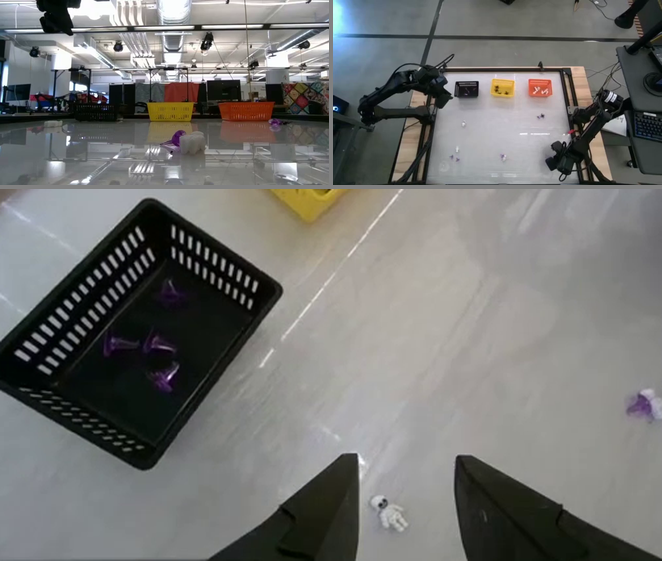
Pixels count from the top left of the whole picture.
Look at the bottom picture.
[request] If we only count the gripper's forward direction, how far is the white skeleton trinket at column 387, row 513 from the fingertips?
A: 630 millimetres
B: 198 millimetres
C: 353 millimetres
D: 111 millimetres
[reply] B: 198 millimetres
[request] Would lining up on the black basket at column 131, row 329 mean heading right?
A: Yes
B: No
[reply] B: No
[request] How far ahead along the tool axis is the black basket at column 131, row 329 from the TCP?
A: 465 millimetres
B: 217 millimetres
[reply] B: 217 millimetres
